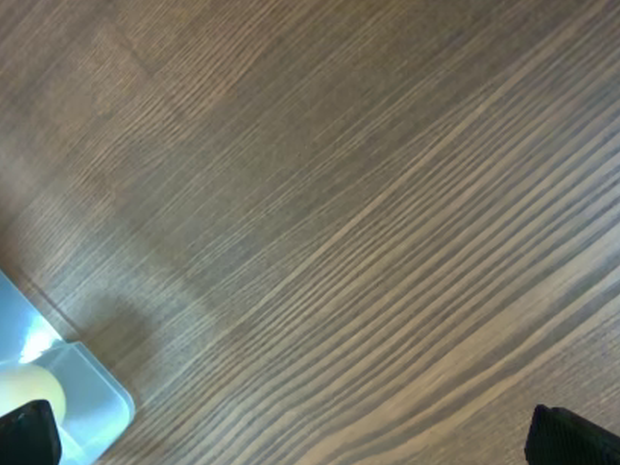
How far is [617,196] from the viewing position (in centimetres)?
29.4

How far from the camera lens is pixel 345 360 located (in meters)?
0.331

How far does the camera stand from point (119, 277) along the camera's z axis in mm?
357

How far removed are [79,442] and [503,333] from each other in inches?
11.15

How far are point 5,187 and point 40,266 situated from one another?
66mm

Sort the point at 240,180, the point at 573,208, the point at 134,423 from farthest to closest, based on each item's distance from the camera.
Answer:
the point at 134,423, the point at 240,180, the point at 573,208

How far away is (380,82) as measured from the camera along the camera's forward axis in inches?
12.39

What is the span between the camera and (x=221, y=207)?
1.114 ft

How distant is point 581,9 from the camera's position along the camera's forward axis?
29.1 centimetres

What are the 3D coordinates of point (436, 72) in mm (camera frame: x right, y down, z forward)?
(79, -99, 308)

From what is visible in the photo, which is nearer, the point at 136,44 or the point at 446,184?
the point at 446,184

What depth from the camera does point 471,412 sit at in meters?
0.319

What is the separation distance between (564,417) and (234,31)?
0.310 metres

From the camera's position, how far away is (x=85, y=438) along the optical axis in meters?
0.322

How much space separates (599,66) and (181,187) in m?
0.273

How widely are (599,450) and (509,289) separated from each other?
249 mm

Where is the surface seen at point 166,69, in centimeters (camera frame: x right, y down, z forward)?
(-9.9, -11.2, 34.0)

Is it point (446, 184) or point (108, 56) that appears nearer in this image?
point (446, 184)

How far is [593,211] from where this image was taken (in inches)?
11.71

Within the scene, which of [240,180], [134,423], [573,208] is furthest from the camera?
[134,423]

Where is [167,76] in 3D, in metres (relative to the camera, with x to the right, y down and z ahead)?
(-0.098, -0.107, 0.340)

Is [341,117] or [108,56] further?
[108,56]

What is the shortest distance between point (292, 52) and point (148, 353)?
0.234m
